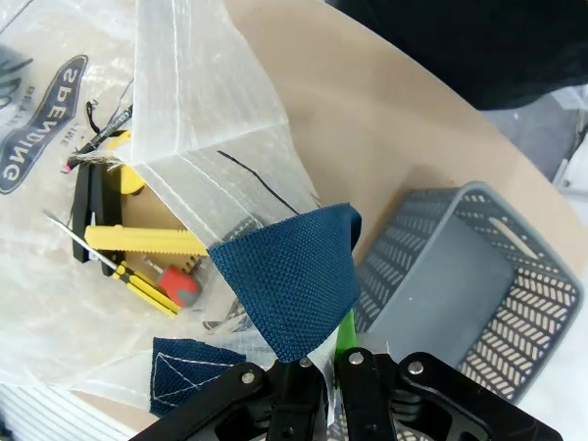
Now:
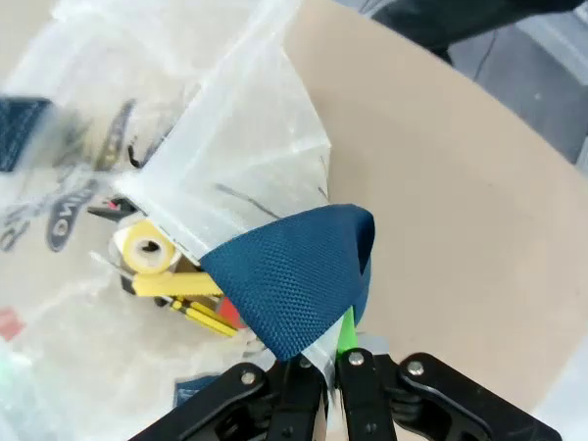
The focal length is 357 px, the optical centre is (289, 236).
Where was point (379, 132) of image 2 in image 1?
[346, 121]
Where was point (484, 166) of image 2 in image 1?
[451, 161]
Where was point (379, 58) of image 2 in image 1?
[352, 50]
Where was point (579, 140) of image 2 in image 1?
[556, 163]
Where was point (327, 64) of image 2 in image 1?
[300, 52]
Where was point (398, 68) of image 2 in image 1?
[369, 60]
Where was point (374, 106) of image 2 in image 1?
[343, 95]
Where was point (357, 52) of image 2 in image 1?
[330, 43]
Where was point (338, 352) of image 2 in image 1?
on the gripper
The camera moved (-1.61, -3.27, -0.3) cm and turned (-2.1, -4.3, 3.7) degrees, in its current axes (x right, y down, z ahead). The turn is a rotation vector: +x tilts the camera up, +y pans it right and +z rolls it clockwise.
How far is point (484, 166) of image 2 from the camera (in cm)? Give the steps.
Match in image 1: (451, 161)
Lens distortion: too large to triangulate
Depth by eye ≈ 36.6 cm
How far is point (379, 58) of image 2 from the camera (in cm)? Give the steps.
Match in image 1: (352, 50)
Lens distortion: too large to triangulate
Depth by eye ≈ 35.5 cm
